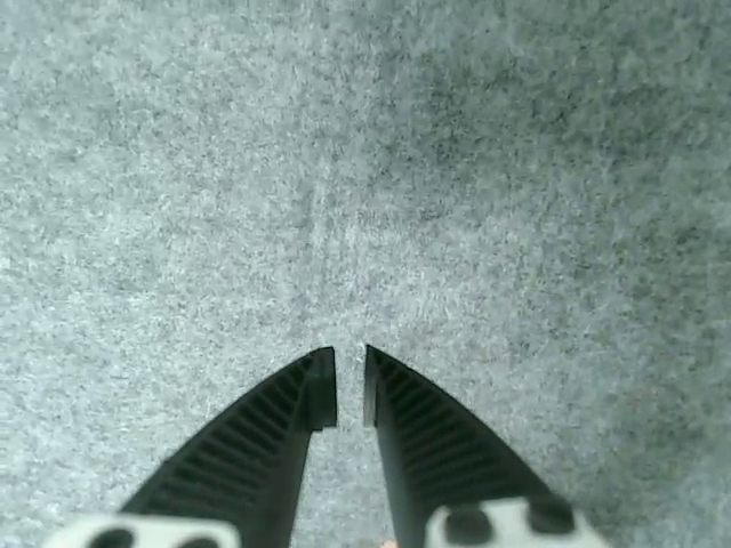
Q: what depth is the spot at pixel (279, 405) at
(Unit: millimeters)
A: 109 millimeters.
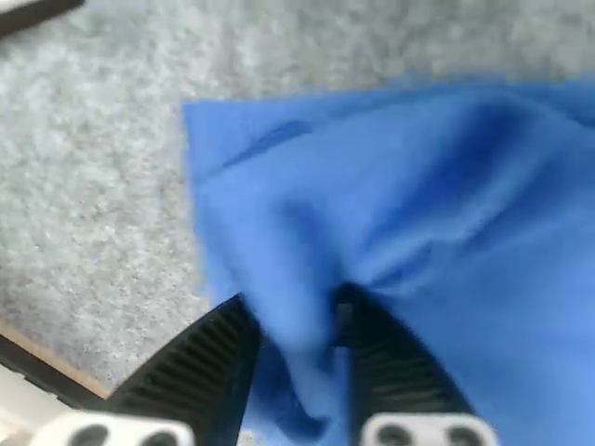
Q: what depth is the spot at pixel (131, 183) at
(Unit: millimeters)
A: 109 millimeters.
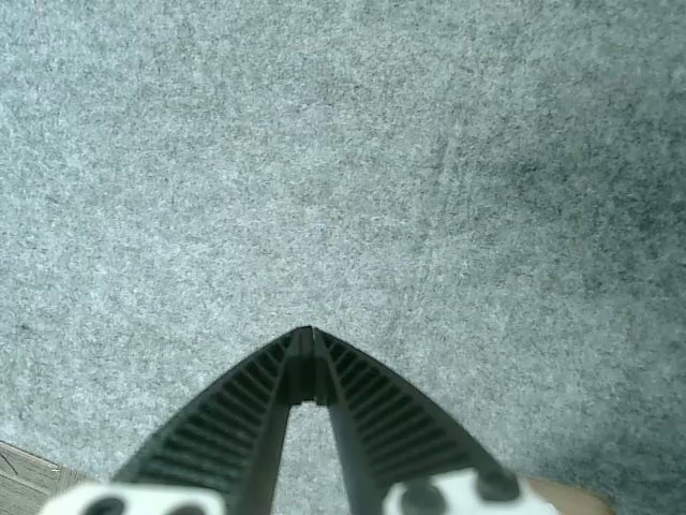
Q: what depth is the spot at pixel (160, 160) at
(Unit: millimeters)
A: 270 millimeters.
